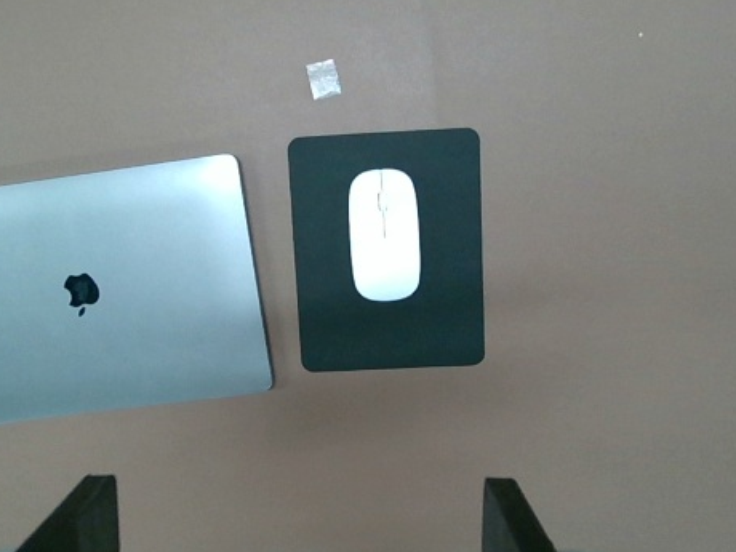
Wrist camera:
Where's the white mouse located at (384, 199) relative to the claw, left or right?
Right, I think.
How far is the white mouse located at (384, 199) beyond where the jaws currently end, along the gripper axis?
Roughly 373 millimetres ahead of the tips.
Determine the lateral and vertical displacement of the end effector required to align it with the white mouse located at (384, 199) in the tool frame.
The gripper should go 47 millimetres right and 80 millimetres up.
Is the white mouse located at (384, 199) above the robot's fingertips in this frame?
Yes.
